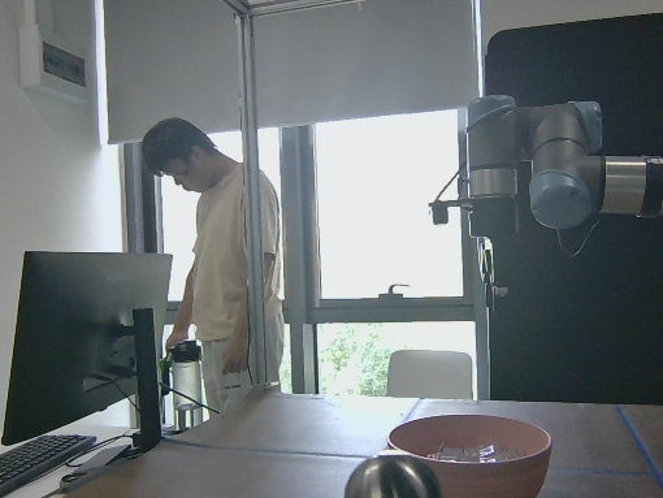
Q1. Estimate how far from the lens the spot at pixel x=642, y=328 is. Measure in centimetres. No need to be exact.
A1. 203 centimetres.

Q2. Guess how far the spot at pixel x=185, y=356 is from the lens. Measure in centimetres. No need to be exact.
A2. 145 centimetres.

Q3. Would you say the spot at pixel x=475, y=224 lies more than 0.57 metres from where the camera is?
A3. Yep.

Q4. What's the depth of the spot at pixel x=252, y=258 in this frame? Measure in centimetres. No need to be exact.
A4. 149 centimetres.

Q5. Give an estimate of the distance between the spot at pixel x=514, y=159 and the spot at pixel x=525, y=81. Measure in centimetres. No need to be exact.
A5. 151 centimetres.

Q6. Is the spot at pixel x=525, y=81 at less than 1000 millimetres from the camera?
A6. Nope.

